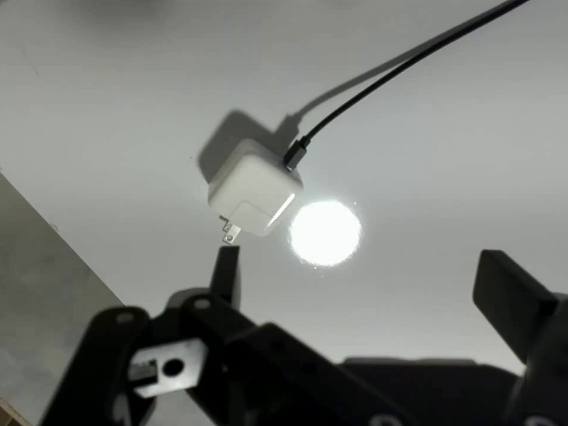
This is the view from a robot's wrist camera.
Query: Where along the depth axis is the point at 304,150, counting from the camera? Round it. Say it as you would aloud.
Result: Twenty-six centimetres
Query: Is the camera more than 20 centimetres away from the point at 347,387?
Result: No
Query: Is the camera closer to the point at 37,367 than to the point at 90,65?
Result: No
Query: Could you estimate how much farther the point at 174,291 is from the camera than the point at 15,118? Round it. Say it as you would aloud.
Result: Seven centimetres
